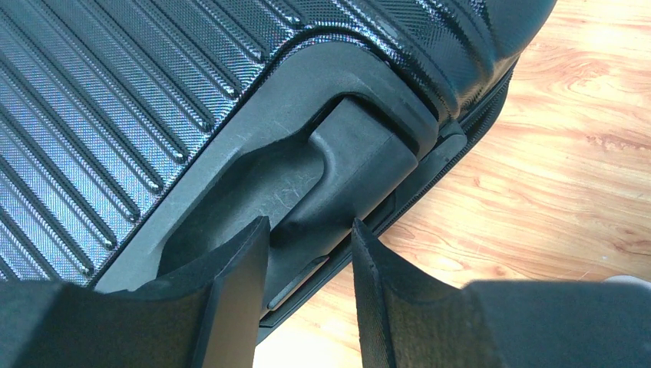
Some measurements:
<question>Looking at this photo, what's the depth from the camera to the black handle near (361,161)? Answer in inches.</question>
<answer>about 5.6 inches</answer>
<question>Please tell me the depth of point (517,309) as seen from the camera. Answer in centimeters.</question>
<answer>about 3.2 centimeters</answer>
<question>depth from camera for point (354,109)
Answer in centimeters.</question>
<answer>about 14.0 centimeters</answer>
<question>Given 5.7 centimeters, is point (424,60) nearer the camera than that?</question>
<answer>no</answer>
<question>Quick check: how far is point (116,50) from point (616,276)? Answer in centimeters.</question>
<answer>about 39.2 centimeters</answer>
